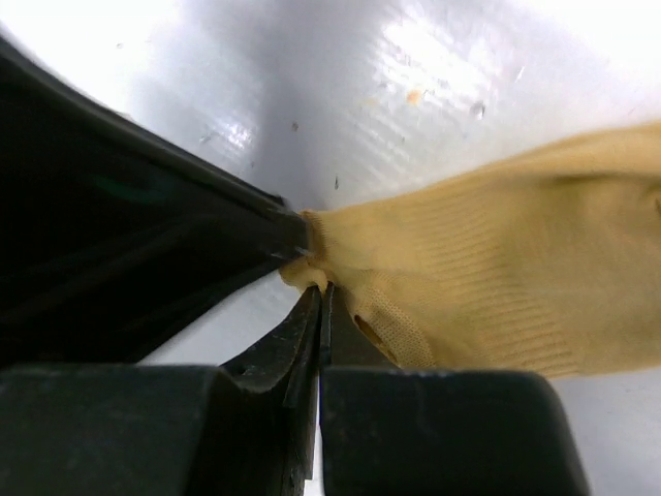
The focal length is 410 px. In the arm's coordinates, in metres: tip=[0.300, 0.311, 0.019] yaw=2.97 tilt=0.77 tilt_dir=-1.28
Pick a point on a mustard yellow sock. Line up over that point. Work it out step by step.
Mustard yellow sock: at (520, 262)
Spot straight below the gripper: (325, 295)
Gap right in the image: about 0.065 m
Gap up in the image: about 0.017 m
Image right, in the arm's axes = (cos(yaw), sin(yaw)) = (cos(2.97), sin(2.97)) = (-0.985, 0.171)
Image up, in the arm's axes = (-sin(yaw), cos(yaw)) = (-0.171, -0.985)
Move = gap right * image right + gap up * image up = 0.065 * (-0.985, 0.171) + 0.017 * (-0.171, -0.985) = (-0.067, -0.006) m
Goal = tip + move = (0.300, 0.311) + (-0.067, -0.006) = (0.233, 0.305) m
Length of the move = sqrt((-0.067)^2 + (-0.006)^2) = 0.067 m
Lined up to begin with (within 0.02 m)? 0.067 >= 0.02, so no
